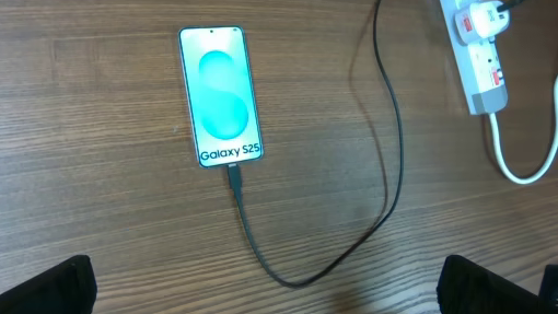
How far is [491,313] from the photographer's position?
0.077m

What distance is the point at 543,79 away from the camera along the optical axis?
588 millimetres

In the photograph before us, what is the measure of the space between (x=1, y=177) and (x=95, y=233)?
0.093m

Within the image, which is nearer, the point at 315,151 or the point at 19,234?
the point at 19,234

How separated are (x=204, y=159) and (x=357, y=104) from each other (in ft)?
0.671

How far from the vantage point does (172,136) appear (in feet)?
1.174

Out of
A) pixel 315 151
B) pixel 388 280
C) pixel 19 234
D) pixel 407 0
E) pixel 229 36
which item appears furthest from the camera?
pixel 407 0

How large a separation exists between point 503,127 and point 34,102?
61.3 cm

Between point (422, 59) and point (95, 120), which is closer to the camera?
point (95, 120)

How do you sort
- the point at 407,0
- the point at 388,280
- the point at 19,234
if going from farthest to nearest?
the point at 407,0
the point at 388,280
the point at 19,234

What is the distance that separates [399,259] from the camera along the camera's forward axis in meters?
0.462

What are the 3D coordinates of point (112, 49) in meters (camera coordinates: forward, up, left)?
(0.339, 0.105, 0.163)

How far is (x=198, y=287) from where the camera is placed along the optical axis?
0.363 meters

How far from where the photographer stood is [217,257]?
1.218 feet

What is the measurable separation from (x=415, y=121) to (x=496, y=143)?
0.143m

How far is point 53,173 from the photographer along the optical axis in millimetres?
316

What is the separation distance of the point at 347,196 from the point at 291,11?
231mm

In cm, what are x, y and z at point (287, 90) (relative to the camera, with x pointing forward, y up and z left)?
(40.9, 7.7, -0.9)

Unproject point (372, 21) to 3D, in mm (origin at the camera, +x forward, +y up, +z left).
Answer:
(460, 177, -122)

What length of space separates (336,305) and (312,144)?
192 millimetres

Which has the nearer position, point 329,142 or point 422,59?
point 329,142

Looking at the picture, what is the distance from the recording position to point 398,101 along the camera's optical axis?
1.544 feet

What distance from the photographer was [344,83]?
439mm
